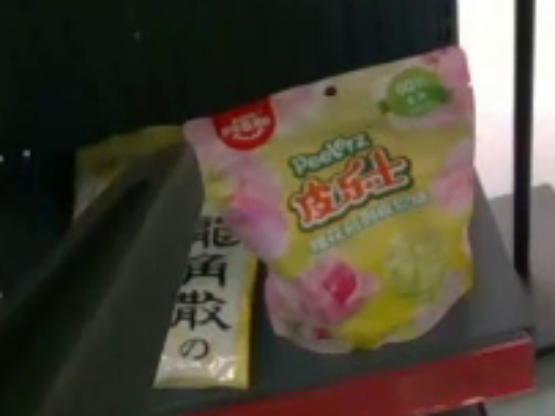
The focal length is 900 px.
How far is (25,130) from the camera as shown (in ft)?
2.74

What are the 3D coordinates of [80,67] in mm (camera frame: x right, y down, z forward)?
(-157, -117, 804)

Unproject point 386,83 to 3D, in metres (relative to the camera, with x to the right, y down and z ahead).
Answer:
(0.067, -0.074, 0.540)

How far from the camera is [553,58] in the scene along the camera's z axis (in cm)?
168.7

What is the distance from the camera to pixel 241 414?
64.5cm

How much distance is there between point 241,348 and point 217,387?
31mm

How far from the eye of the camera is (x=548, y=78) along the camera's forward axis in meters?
1.65

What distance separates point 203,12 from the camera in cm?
78.0

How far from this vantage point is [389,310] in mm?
630

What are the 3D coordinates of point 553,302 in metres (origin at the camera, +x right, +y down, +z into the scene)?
(0.405, 0.141, 1.268)

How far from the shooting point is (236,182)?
564 mm

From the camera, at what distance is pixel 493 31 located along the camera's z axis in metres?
1.80

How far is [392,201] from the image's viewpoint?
588 mm
